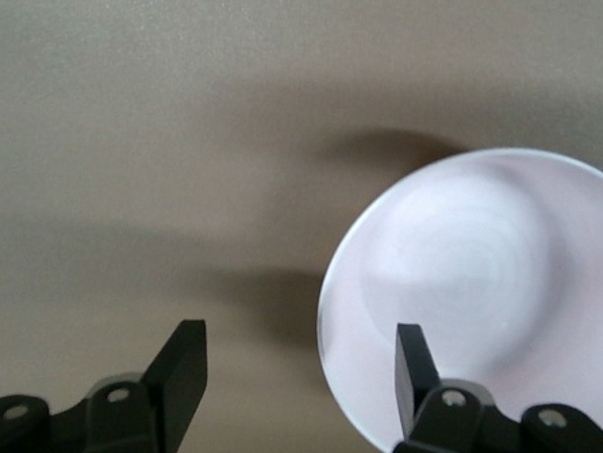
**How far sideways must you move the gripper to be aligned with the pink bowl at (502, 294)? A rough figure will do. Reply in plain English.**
78 millimeters to the right, roughly.

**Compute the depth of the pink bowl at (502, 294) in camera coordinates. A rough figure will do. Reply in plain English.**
I'd estimate 210 millimeters.

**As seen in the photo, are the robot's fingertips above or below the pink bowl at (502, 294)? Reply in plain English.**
In the photo, the robot's fingertips are below the pink bowl at (502, 294).

